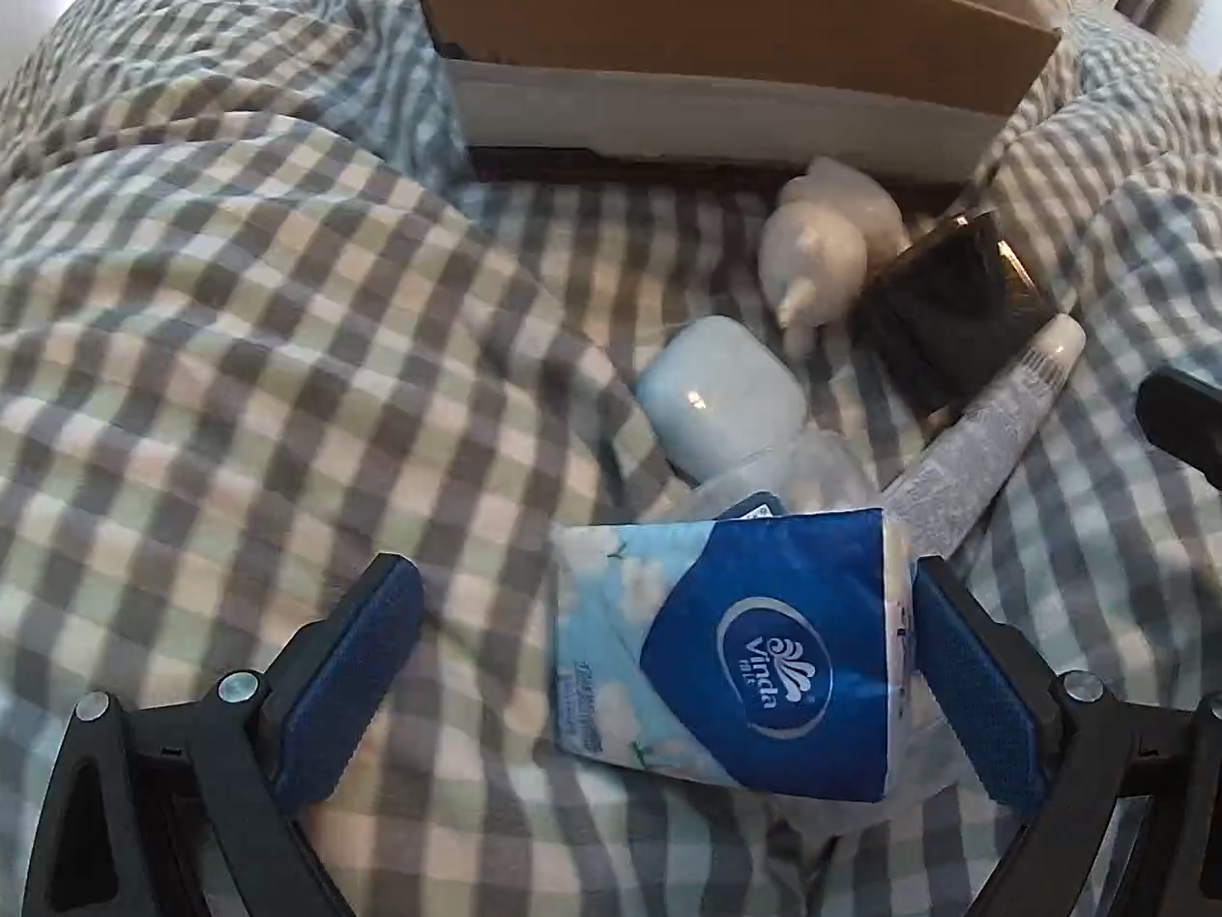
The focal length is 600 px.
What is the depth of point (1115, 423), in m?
0.145
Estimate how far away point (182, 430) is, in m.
0.092
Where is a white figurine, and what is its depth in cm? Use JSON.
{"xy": [827, 245], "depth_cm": 18.5}
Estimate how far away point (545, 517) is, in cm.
13.4
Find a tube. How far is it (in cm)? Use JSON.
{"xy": [989, 438], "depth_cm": 17.0}
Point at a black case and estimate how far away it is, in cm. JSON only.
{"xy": [952, 305], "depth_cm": 17.5}
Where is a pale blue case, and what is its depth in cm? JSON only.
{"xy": [719, 392], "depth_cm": 16.6}
